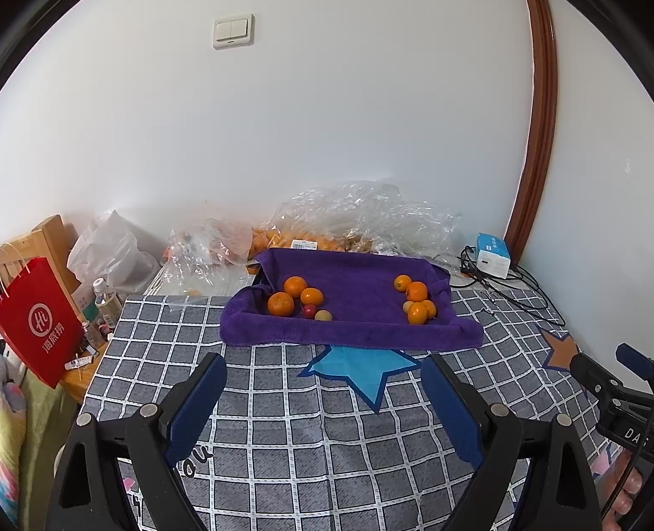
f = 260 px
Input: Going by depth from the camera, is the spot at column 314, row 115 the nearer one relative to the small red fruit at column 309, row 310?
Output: no
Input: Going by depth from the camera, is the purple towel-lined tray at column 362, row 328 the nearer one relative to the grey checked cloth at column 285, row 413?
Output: no
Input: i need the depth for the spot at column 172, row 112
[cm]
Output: 44.9
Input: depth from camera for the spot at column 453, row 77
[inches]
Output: 17.7
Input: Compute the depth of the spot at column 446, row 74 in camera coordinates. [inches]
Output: 17.6
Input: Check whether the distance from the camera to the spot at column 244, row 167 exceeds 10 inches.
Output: yes
